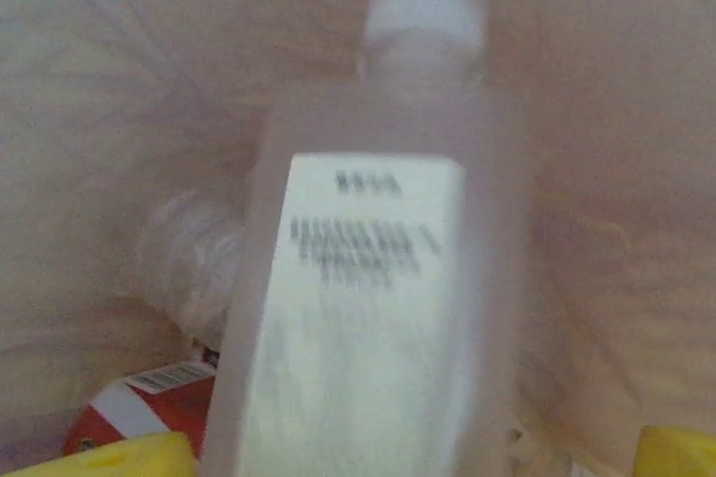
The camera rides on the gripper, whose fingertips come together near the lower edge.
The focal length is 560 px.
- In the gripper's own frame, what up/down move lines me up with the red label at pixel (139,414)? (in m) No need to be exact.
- In the gripper's own frame, the vertical correction needed to align with the red label at pixel (139,414) is 0.06 metres down.
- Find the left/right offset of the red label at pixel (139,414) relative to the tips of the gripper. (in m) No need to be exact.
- The lateral shift required before the jaws line up with the red label at pixel (139,414) is 0.09 metres left.
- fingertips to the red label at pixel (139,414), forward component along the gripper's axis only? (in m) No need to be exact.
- The gripper's remaining advance to be level with the red label at pixel (139,414) is 0.08 metres.
